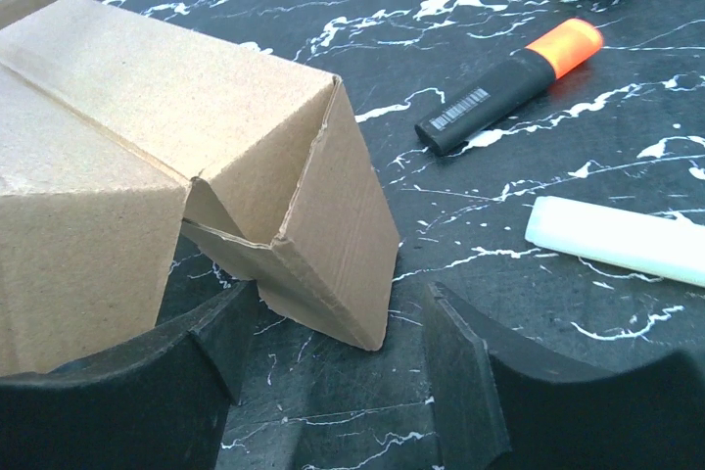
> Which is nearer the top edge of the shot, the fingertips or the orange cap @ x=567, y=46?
the orange cap @ x=567, y=46
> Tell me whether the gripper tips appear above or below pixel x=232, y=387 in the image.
above
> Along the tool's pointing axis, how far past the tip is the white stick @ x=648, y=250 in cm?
1.6
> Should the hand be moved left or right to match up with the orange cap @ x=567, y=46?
right
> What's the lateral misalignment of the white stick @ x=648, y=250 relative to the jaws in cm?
right: 11.9
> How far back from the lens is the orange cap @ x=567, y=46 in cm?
21.8
